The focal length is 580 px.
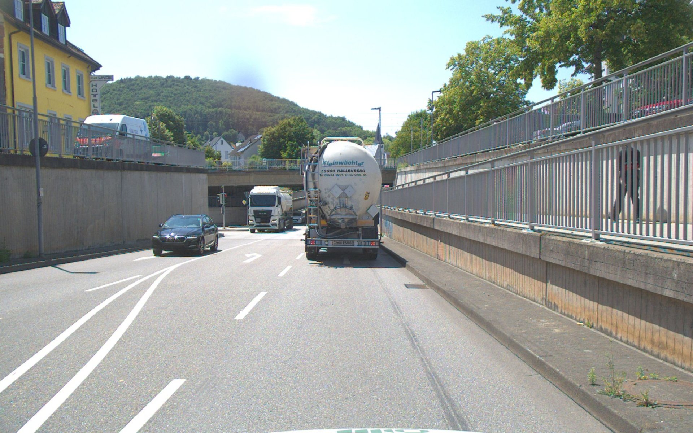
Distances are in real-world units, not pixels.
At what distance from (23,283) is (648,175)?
1258 cm

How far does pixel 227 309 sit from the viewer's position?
946 cm

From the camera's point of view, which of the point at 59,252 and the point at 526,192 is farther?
the point at 59,252

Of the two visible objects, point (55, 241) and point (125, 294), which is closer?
point (125, 294)

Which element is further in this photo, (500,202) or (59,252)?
(59,252)

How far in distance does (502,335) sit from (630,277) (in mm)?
1767

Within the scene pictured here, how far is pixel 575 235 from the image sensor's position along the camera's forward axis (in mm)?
8337

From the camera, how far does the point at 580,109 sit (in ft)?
53.8

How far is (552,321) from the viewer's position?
758 cm

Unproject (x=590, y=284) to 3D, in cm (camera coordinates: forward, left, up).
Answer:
(730, -299, -86)

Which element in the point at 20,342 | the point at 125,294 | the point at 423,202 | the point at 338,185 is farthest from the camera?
the point at 423,202

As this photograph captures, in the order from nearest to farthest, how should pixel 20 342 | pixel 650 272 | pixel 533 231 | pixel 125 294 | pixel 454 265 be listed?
pixel 650 272 → pixel 20 342 → pixel 533 231 → pixel 125 294 → pixel 454 265

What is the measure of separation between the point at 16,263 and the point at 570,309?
49.1 feet

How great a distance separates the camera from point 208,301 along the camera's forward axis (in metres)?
10.3

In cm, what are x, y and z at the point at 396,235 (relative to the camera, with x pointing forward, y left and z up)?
(3199, -242, -115)

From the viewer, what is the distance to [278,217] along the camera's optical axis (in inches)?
1973

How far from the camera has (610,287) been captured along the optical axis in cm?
675

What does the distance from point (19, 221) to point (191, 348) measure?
13.3m

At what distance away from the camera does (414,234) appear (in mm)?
24192

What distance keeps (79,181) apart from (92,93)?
23.9m

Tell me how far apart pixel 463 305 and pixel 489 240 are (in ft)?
8.35

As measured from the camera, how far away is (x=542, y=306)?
877 centimetres

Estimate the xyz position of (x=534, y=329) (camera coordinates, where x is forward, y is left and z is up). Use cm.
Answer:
(715, -224, -136)
